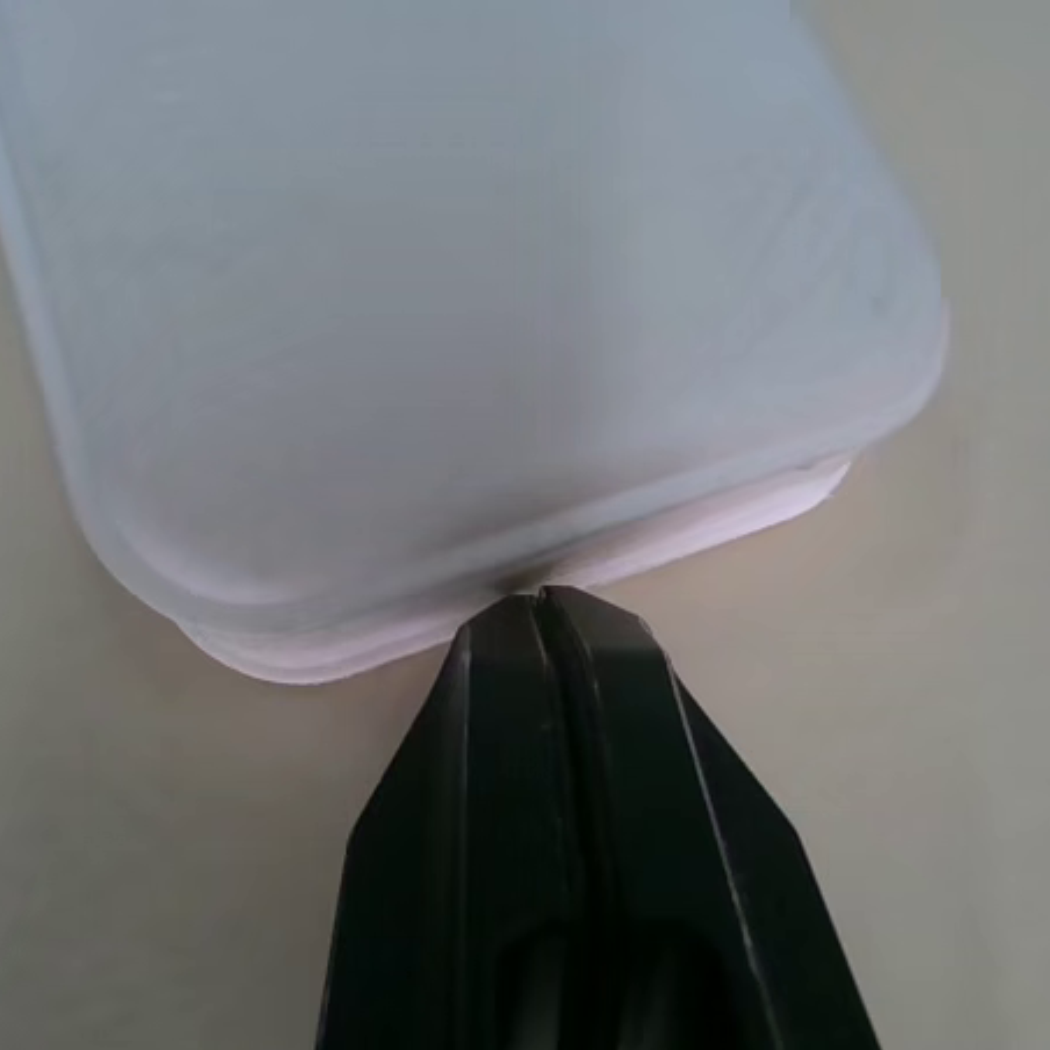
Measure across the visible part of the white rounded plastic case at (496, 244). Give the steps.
Physical size ≈ 9.0 cm
Opposite edges: (37, 366), (871, 146)
Apparent size = √((871 − 37)² + (366 − 146)²) = 863 px
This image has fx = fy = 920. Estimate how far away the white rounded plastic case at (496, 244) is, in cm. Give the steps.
Depth = focal length × physical size / apparent size = 920 × 9.0 / 863 = 9.6 cm
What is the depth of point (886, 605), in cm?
10.7
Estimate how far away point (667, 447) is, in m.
0.086
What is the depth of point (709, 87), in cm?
10.1
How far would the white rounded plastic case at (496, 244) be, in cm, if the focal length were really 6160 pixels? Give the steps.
Depth = focal length × physical size / apparent size = 6160 × 9.0 / 863 = 64.2 cm
